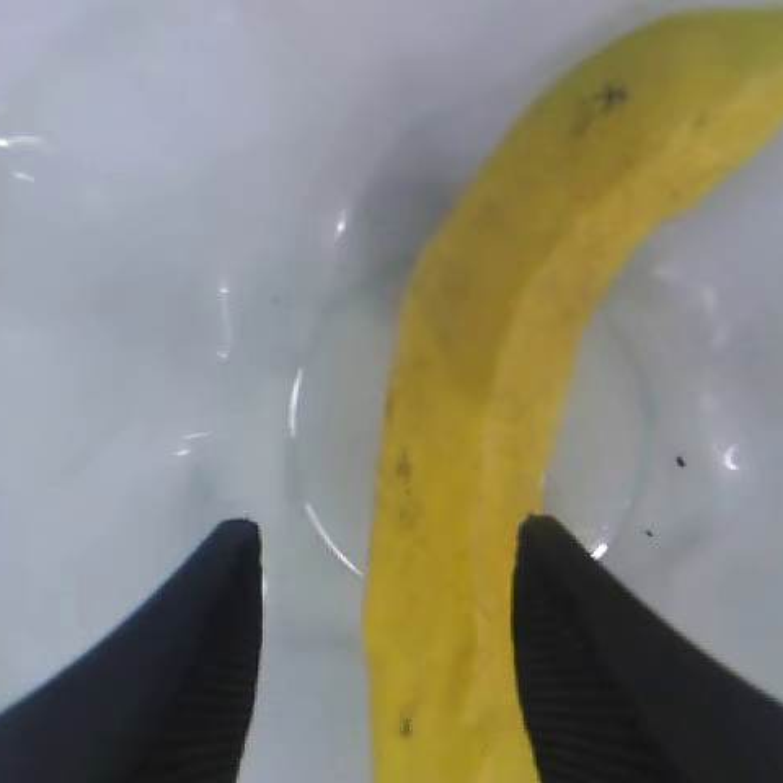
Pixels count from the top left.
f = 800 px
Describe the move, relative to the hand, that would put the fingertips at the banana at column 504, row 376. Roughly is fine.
23 mm to the right; 15 mm up; 45 mm forward.
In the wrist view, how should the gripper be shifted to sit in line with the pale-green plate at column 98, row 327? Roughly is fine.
59 mm to the left; 21 mm up.
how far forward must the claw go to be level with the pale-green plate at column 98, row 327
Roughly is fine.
56 mm.
